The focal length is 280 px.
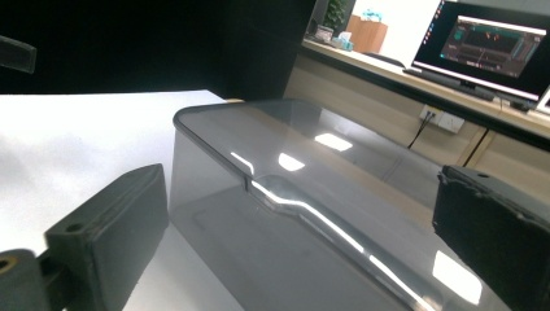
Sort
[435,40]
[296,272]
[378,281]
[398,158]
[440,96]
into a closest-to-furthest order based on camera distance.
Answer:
[378,281], [296,272], [398,158], [440,96], [435,40]

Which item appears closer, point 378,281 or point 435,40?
point 378,281

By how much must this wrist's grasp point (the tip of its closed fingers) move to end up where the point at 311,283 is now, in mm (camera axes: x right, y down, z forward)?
(11, 62, 37)

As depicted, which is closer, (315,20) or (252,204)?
(252,204)

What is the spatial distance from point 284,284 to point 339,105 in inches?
58.18

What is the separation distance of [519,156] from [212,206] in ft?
4.58

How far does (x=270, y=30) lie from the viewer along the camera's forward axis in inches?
51.20

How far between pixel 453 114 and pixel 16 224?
108.9 cm

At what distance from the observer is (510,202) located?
68 millimetres

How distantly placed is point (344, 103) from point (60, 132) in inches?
54.56

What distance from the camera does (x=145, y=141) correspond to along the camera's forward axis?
0.36 m

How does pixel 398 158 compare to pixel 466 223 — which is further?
pixel 398 158

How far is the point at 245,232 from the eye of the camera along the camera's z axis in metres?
0.18

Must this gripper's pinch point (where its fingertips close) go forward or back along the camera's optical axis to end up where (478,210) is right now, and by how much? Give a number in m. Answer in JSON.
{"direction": "back", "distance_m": 0.038}

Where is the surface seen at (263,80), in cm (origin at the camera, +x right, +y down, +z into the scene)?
(-5.2, -36.8, 140.0)

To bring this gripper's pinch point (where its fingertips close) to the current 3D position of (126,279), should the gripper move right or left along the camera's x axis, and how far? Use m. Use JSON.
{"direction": "left", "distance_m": 0.045}

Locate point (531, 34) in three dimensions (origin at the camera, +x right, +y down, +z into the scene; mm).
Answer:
(1160, -546, 1269)

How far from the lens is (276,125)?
0.24 metres

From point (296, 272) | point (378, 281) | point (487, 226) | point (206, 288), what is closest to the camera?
point (487, 226)

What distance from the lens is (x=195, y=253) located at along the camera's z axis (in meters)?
0.23

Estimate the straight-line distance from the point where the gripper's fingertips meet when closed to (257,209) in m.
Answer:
0.06

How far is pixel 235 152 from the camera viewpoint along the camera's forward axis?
0.603 ft

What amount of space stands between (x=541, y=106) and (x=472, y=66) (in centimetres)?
34.5

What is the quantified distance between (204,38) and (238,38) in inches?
9.39

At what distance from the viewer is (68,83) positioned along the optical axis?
71.8cm

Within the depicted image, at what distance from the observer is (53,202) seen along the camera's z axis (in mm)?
239

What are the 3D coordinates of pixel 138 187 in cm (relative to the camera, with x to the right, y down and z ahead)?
(-3.6, 0.9, 7.5)
